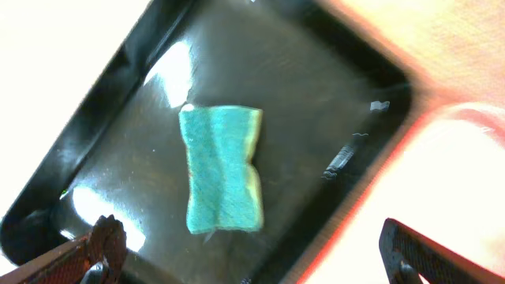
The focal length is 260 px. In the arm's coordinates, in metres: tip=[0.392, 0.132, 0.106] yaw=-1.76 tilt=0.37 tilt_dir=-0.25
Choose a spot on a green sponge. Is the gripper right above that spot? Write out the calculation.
Green sponge: at (219, 128)
Where the gripper would land: (248, 174)
Offset right in the picture: about -0.022 m
Offset up in the picture: about 0.035 m
Picture right, in the arm's axes = (cos(yaw), sin(yaw)) = (cos(-1.76), sin(-1.76)) = (-0.188, -0.982)
Picture up, in the arm's axes = (-sin(yaw), cos(yaw)) = (0.982, -0.188)
Move = offset right * picture right + offset up * picture up = -0.022 * (-0.188, -0.982) + 0.035 * (0.982, -0.188) = (0.039, 0.015) m
Goal = tip + move = (0.392, 0.132) + (0.039, 0.015) = (0.431, 0.147) m
Distance to move = sqrt(0.039^2 + 0.015^2) = 0.042 m
Lined up (within 0.02 m)? 0.042 >= 0.02, so no
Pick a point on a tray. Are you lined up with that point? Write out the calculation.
Tray: at (267, 55)
Where the gripper would land: (248, 174)
Offset right in the picture: about 0.014 m
Offset up in the picture: about 0.092 m
Picture right, in the arm's axes = (cos(yaw), sin(yaw)) = (cos(-1.76), sin(-1.76)) = (-0.188, -0.982)
Picture up, in the arm's axes = (-sin(yaw), cos(yaw)) = (0.982, -0.188)
Move = offset right * picture right + offset up * picture up = 0.014 * (-0.188, -0.982) + 0.092 * (0.982, -0.188) = (0.088, -0.031) m
Goal = tip + move = (0.392, 0.132) + (0.088, -0.031) = (0.480, 0.101) m
Distance to move = sqrt(0.088^2 + (-0.031)^2) = 0.093 m
Lined up (within 0.02 m)? 0.093 >= 0.02, so no
